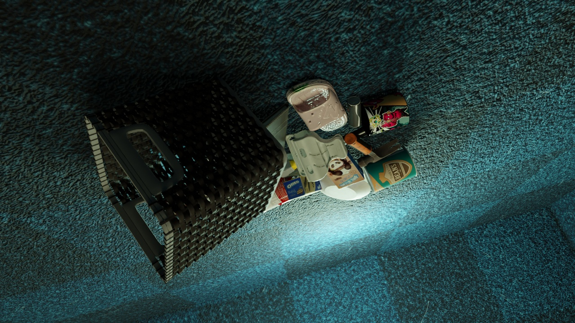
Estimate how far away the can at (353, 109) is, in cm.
98.5
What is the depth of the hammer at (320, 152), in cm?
111.6
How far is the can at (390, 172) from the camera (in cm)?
131.2
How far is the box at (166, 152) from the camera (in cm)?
96.1
